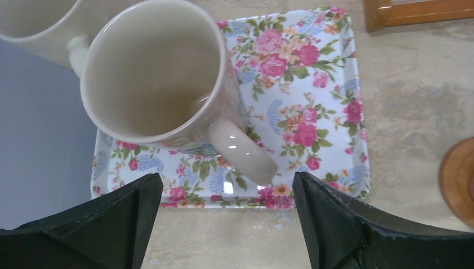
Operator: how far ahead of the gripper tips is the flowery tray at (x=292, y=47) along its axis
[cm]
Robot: 17.8 cm
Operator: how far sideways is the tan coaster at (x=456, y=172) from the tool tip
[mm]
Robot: 202 mm to the right
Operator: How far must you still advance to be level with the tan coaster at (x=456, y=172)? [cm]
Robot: 3.8 cm
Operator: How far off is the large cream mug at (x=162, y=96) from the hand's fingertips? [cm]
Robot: 11.0 cm
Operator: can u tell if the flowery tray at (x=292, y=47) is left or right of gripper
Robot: right
